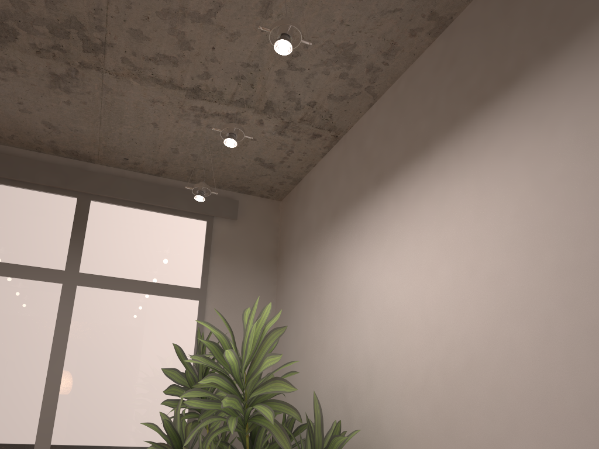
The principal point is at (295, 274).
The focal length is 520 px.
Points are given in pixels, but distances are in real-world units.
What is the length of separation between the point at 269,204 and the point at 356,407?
7.56ft

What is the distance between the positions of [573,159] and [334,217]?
1.90 metres

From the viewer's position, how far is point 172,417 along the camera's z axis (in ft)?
11.6

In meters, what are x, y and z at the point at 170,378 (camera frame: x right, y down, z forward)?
(-0.84, 0.70, 3.48)

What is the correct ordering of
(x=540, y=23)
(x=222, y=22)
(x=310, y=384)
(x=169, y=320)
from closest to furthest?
1. (x=540, y=23)
2. (x=222, y=22)
3. (x=310, y=384)
4. (x=169, y=320)

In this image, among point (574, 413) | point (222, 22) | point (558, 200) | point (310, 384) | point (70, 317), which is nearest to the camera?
point (574, 413)

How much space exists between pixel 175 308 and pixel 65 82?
1.78 meters

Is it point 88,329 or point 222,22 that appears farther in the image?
point 88,329

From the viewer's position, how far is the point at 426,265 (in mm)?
2427

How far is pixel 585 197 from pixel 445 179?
0.79 m

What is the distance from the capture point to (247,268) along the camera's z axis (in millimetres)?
4403

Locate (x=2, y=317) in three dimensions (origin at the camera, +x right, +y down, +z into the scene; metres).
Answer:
(-2.06, 0.30, 3.62)

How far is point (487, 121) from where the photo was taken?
7.10ft

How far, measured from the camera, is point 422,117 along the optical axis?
104 inches

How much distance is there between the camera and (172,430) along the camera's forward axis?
119 inches

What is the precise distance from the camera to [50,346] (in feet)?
12.1

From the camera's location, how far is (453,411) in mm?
2107

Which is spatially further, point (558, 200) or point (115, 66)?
point (115, 66)

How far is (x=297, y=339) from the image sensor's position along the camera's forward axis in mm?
3828

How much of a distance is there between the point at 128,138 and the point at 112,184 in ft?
1.70

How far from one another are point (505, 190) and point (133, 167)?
307 cm

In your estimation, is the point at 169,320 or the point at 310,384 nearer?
the point at 310,384

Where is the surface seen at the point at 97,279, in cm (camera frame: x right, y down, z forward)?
(-150, 3, 392)
